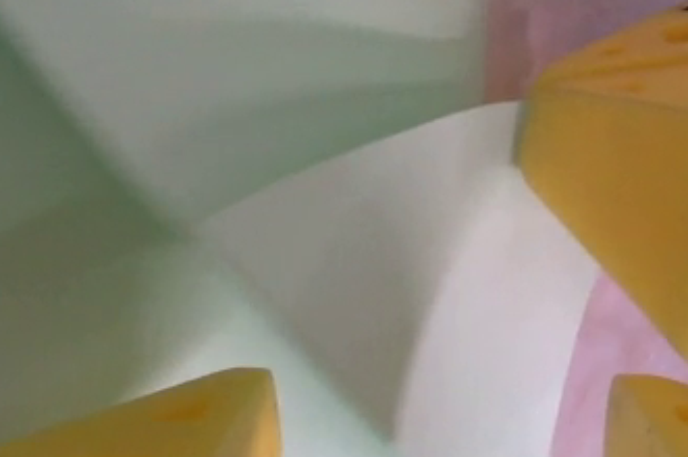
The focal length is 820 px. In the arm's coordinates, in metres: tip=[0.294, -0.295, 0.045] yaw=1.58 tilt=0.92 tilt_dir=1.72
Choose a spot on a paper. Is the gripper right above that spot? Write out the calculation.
Paper: pixel (406, 256)
Where the gripper would land: (269, 317)
Offset right in the image ≈ 0.027 m
Offset up in the image ≈ -0.002 m
Image right, in the arm's axes = (cos(yaw), sin(yaw)) = (cos(1.58), sin(1.58)) = (-0.009, 1.000)
Image up, in the arm's axes = (-sin(yaw), cos(yaw)) = (-1.000, -0.009)
Move = offset right × image right + offset up × image up = 0.027 × (-0.009, 1.000) + (-0.002) × (-1.000, -0.009) = (0.002, 0.027) m
Target = tip + move = (0.294, -0.295) + (0.002, 0.027) = (0.296, -0.268) m
Length of the move = √(0.002² + 0.027²) = 0.027 m
Lined up (within 0.02 m)? 0.027 ≥ 0.02, so no
